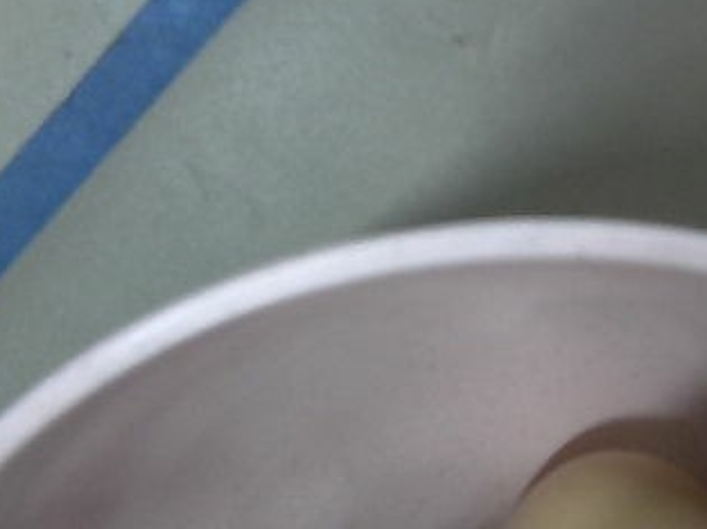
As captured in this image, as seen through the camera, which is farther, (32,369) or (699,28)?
(32,369)

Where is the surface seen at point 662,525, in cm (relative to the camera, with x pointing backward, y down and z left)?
(-13.5, 3.5, -4.1)

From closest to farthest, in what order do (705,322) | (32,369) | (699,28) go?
(705,322)
(699,28)
(32,369)

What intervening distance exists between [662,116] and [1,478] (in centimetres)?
10.0

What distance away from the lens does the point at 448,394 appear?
0.15 meters

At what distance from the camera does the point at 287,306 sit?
115 mm

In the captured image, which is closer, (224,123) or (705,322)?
(705,322)

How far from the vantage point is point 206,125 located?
159 mm

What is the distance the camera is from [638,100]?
151 millimetres

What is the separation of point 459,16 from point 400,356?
0.05 metres

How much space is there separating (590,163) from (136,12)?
69 millimetres

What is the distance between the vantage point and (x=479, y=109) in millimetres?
154

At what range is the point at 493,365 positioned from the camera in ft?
0.49

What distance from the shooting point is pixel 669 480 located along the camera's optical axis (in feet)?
0.46

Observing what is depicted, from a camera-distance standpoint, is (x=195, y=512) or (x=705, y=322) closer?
(x=705, y=322)

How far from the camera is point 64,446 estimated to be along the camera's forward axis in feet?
0.39

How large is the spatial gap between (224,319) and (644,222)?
3.07 inches

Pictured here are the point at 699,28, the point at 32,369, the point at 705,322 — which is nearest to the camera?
the point at 705,322

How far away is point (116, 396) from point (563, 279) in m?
0.06

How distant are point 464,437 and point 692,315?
4.5 cm

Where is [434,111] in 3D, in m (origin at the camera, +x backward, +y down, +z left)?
(-0.154, -0.022, -0.012)

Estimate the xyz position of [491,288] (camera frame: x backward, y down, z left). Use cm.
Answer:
(-13.7, 0.3, -1.8)

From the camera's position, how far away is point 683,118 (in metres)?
0.15
